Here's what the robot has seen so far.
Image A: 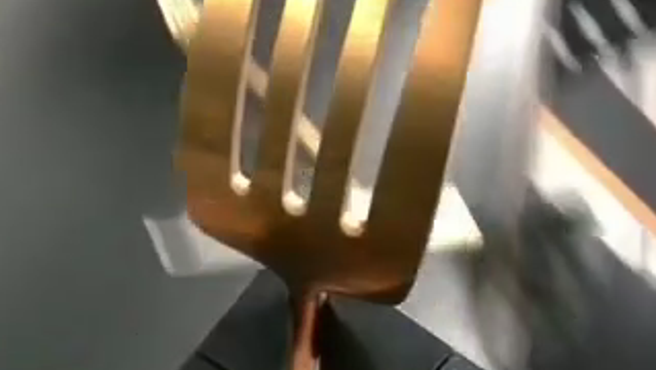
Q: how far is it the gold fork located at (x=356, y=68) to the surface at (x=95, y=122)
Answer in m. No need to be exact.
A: 0.22
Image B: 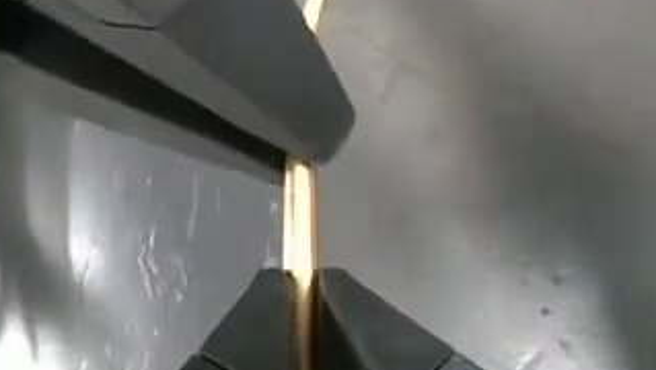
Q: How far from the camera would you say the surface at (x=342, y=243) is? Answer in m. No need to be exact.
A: 0.22
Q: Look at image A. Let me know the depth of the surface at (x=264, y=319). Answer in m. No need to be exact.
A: 0.08
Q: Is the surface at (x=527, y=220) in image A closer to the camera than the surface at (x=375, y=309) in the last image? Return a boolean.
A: False
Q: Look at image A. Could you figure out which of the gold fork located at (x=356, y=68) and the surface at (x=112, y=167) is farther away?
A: surface at (x=112, y=167)
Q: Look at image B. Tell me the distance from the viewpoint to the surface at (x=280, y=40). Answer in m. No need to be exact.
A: 0.09
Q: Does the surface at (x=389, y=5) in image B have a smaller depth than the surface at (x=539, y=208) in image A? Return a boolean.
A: True
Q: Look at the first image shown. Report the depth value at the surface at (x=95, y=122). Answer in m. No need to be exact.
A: 0.29
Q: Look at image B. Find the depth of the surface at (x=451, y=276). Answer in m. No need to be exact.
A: 0.20
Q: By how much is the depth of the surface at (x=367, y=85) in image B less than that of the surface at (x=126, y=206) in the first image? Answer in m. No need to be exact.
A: 0.06
